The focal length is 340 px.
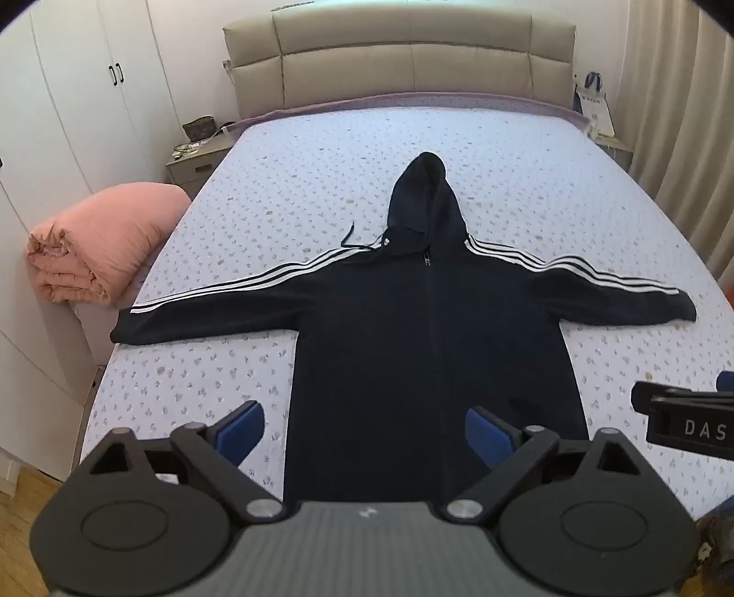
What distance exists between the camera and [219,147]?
1620 mm

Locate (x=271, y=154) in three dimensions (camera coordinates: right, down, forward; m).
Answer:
(-0.417, -0.693, 1.252)

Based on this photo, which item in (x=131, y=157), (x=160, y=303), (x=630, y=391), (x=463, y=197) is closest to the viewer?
(x=630, y=391)

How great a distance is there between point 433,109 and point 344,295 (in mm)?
1422

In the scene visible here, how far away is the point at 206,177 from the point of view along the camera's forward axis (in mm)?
1694

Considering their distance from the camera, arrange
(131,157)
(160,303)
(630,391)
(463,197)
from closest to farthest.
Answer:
(630,391) < (160,303) < (463,197) < (131,157)

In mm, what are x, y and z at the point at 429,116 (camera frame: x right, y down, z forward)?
(279, -1011, 1453)

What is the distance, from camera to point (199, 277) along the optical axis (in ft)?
2.558

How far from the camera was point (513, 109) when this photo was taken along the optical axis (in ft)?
5.047

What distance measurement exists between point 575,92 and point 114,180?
9.257ft

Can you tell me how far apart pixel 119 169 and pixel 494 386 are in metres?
1.874

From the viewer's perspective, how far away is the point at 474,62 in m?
1.425

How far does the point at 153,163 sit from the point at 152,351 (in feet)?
4.998

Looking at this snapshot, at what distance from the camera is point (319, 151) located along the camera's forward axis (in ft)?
3.987

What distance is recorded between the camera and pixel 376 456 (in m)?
0.488

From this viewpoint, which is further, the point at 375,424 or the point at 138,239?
the point at 138,239

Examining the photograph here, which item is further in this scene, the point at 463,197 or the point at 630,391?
the point at 463,197

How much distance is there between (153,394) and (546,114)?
2.200 m

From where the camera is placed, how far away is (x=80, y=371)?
1.050 meters

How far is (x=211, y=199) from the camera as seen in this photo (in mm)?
1044

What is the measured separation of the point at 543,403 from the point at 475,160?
0.930 metres

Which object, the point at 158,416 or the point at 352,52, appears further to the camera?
the point at 352,52

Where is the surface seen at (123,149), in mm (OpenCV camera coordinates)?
(-1294, -898, 1253)
